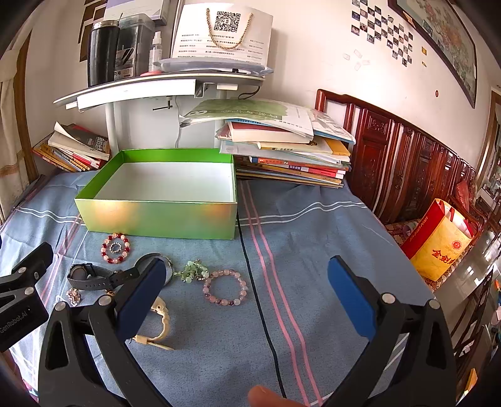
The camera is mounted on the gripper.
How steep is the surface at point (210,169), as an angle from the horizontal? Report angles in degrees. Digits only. 63
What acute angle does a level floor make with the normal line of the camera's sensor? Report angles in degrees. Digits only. 36
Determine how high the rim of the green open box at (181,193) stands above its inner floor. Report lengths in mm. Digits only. 67
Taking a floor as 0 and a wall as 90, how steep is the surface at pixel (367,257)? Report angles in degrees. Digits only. 0
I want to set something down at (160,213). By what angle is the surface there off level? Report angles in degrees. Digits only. 89
